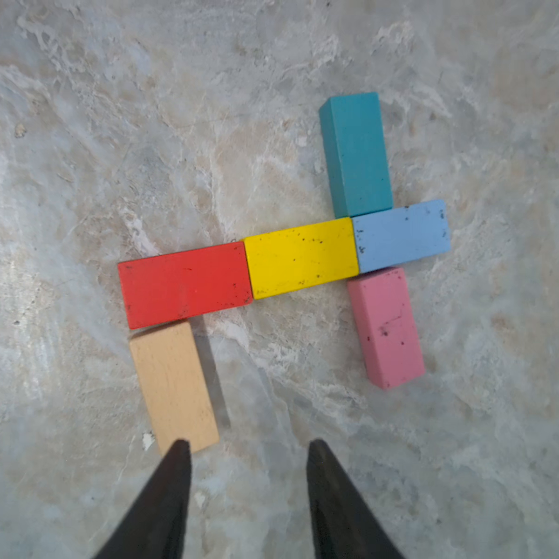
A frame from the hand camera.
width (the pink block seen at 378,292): 3.2 cm
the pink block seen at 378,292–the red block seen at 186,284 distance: 10.5 cm
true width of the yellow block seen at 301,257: 3.0 cm
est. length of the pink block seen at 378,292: 6.2 cm
